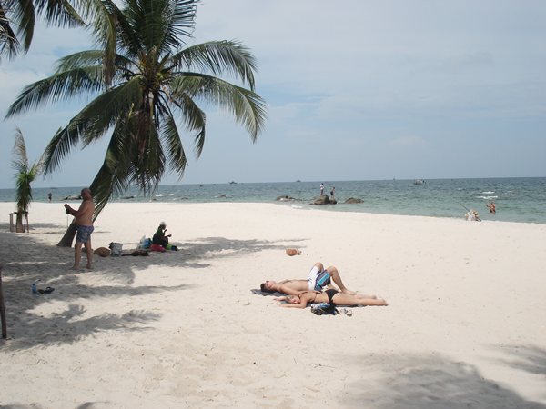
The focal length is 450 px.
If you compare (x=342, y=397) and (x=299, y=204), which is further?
(x=299, y=204)

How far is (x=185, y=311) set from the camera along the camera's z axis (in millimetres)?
5953

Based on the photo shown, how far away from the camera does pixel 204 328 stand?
527 centimetres

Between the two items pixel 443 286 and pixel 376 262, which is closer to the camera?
pixel 443 286

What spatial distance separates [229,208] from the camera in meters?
28.5

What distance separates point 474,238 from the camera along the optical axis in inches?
505

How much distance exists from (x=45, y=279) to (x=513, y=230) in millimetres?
13941

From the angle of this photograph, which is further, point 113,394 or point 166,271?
point 166,271

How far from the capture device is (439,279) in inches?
314

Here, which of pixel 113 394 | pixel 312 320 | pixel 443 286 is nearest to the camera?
pixel 113 394

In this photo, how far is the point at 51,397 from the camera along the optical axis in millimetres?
3500

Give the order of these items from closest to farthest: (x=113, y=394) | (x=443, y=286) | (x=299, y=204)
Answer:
(x=113, y=394), (x=443, y=286), (x=299, y=204)

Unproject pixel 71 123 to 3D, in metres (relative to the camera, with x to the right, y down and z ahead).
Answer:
(-4.68, -1.89, 10.47)

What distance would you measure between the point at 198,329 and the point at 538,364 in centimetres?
354

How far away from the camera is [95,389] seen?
12.0 feet

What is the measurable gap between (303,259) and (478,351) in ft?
18.4

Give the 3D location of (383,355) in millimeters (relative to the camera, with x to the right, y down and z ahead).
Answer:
(1112, 1524, 4539)

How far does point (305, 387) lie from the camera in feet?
12.4

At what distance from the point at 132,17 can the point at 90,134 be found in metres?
2.86

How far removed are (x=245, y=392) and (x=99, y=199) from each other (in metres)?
7.60

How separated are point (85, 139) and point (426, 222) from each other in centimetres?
1367

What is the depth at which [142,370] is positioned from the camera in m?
4.05

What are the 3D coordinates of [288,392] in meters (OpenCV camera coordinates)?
(0.13, 1.54, 3.71)
